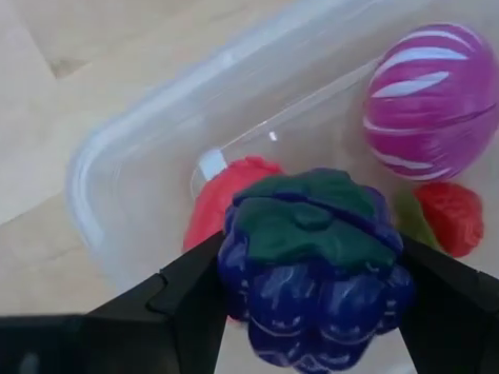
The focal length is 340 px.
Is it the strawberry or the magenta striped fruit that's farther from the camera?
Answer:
the strawberry
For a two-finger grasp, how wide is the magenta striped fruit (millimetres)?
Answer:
47 millimeters
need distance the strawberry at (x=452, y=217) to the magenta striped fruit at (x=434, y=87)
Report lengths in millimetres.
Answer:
50 millimeters
